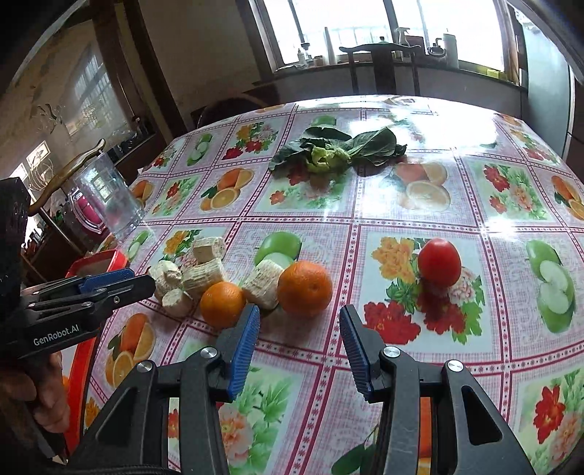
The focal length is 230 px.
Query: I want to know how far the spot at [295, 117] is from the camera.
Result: around 34.3cm
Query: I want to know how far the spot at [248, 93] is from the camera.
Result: around 129.5cm
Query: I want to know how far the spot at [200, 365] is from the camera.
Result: around 6.8cm
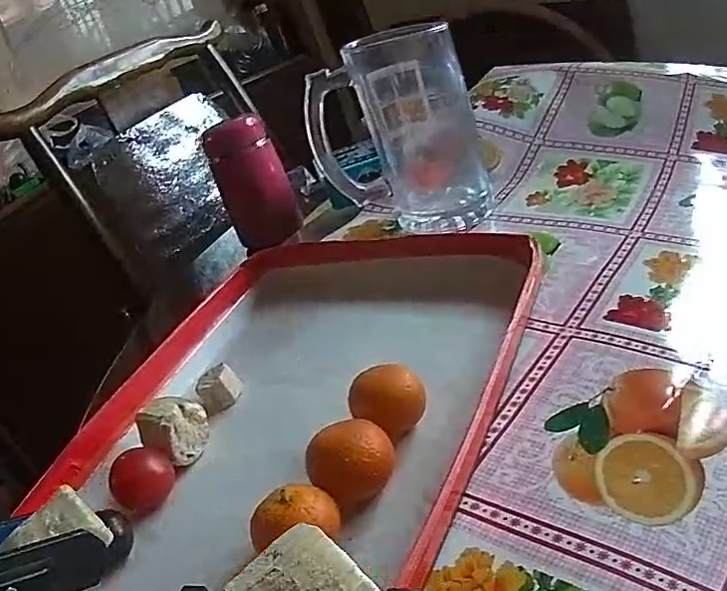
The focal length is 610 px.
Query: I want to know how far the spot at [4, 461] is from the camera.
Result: around 113.2cm
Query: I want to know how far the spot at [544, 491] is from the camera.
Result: around 22.7cm
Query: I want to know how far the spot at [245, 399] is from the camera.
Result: around 33.6cm
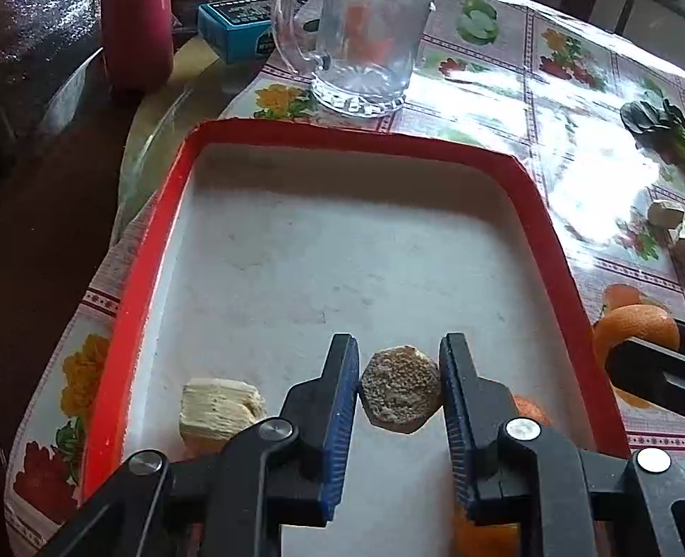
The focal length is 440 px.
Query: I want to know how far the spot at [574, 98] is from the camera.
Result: around 38.2cm
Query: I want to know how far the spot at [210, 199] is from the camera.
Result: around 23.6cm
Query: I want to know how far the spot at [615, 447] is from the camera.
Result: around 15.2cm
